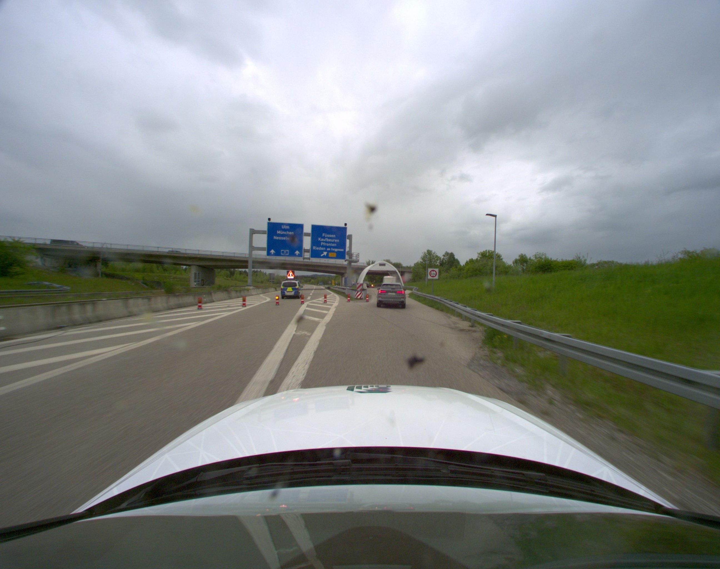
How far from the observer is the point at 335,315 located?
1316 centimetres

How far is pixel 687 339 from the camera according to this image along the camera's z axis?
5.89 metres

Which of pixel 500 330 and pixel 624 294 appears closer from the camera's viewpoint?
pixel 500 330

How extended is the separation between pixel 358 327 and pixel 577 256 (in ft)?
99.3

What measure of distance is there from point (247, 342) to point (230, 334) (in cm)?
150

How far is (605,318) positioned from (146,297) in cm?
2078

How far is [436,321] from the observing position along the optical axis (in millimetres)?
11833

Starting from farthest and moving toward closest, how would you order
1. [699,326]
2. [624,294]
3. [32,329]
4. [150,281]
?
1. [150,281]
2. [624,294]
3. [32,329]
4. [699,326]

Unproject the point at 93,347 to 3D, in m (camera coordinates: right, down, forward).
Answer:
(-6.61, 1.56, 6.55)

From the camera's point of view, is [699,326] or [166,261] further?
[166,261]

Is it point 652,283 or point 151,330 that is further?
point 652,283

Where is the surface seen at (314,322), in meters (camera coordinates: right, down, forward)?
(-2.02, 1.56, 10.65)

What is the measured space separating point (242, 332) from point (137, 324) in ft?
17.8

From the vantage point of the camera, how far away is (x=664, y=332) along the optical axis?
6707 mm

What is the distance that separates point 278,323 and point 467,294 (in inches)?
596

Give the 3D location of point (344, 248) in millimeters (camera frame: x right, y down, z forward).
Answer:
(-3119, -5160, 40862)

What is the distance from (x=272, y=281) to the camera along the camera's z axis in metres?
59.3

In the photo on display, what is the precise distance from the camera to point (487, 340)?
720 cm

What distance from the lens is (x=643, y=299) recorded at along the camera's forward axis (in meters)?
9.74

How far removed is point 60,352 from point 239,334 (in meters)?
3.75

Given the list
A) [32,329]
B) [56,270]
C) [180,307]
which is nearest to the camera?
[32,329]

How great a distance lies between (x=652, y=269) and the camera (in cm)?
1439

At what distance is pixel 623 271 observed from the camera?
53.1ft
